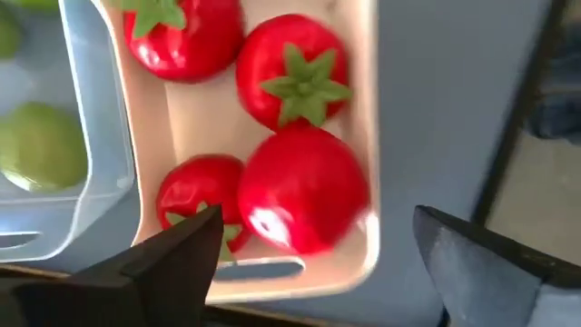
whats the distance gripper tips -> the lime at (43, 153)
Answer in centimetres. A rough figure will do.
about 20 centimetres
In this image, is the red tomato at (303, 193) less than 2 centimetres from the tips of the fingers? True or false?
false
